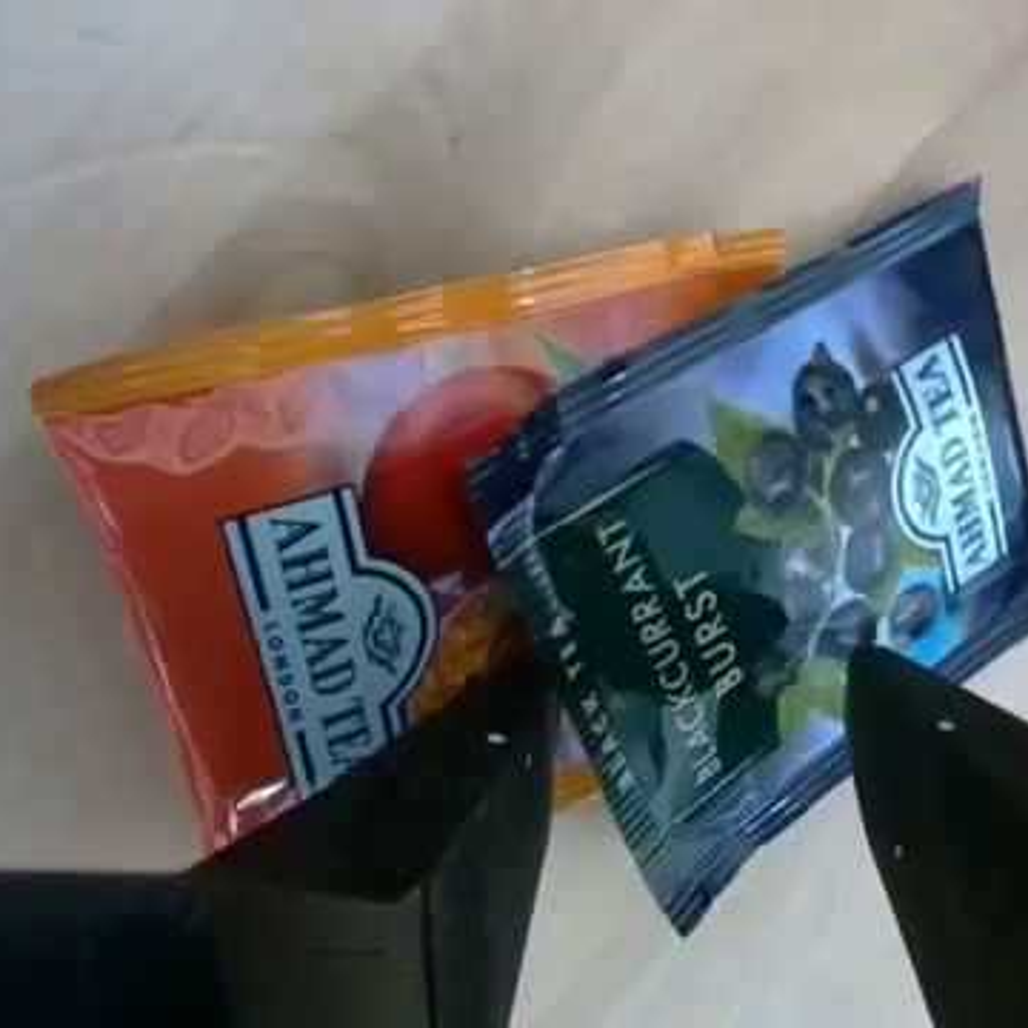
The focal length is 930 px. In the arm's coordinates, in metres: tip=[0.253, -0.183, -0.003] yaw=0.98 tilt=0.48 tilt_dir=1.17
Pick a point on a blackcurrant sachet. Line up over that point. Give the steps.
Blackcurrant sachet: pixel (766, 558)
Where the gripper would land: (673, 684)
Error right in the picture ≈ 0.008 m
Error up in the picture ≈ 0.017 m
Picture right, in the arm's axes = (cos(yaw), sin(yaw)) = (cos(0.98), sin(0.98)) = (0.557, 0.830)
Picture up, in the arm's axes = (-sin(yaw), cos(yaw)) = (-0.830, 0.557)
Move = error right × picture right + error up × picture up = 0.008 × (0.557, 0.830) + 0.017 × (-0.830, 0.557) = (-0.010, 0.016) m
Target = tip + move = (0.253, -0.183) + (-0.010, 0.016) = (0.243, -0.167) m
Length of the move = √((-0.010)² + 0.016²) = 0.019 m
Lined up already (within 0.02 m)? 0.019 < 0.02, so yes
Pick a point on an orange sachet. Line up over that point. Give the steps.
Orange sachet: pixel (284, 543)
Where the gripper would land: (673, 684)
Error right in the picture ≈ -0.043 m
Error up in the picture ≈ 0.024 m
Picture right, in the arm's axes = (cos(yaw), sin(yaw)) = (cos(0.98), sin(0.98)) = (0.557, 0.830)
Picture up, in the arm's axes = (-sin(yaw), cos(yaw)) = (-0.830, 0.557)
Move = error right × picture right + error up × picture up = -0.043 × (0.557, 0.830) + 0.024 × (-0.830, 0.557) = (-0.044, -0.022) m
Target = tip + move = (0.253, -0.183) + (-0.044, -0.022) = (0.209, -0.205) m
Length of the move = √((-0.044)² + (-0.022)²) = 0.049 m
Lined up already (within 0.02 m)? 0.049 ≥ 0.02, so no
